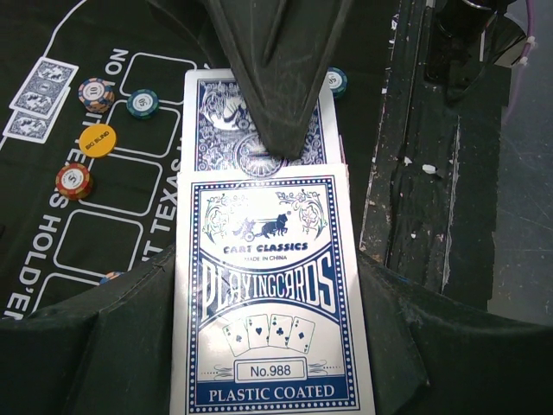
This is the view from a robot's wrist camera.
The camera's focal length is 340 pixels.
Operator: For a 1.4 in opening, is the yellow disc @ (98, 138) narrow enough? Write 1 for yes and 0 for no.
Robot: 0
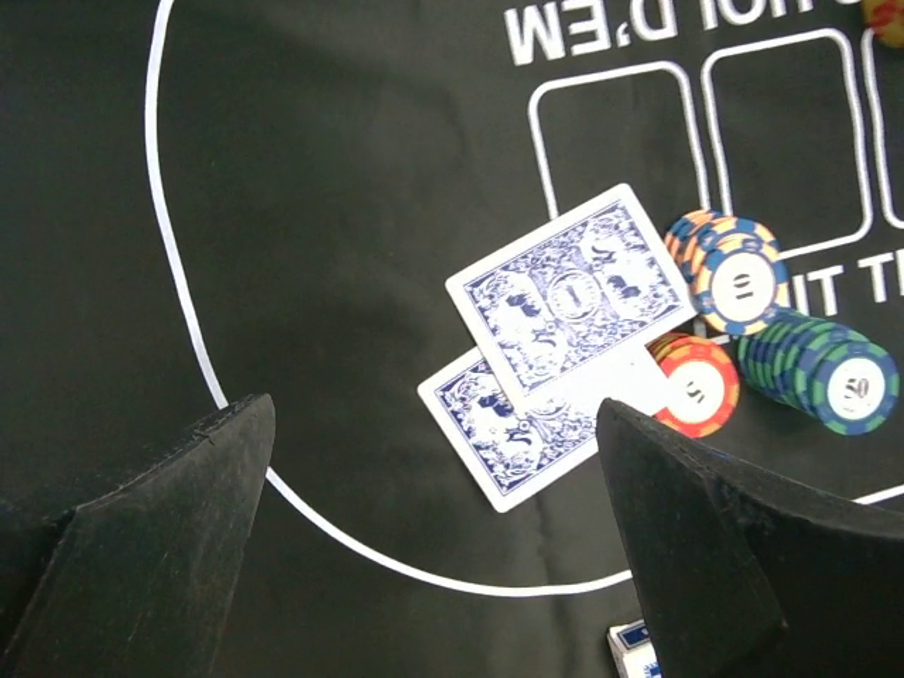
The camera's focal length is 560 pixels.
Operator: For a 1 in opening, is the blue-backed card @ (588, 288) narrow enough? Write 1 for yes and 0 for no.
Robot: 0
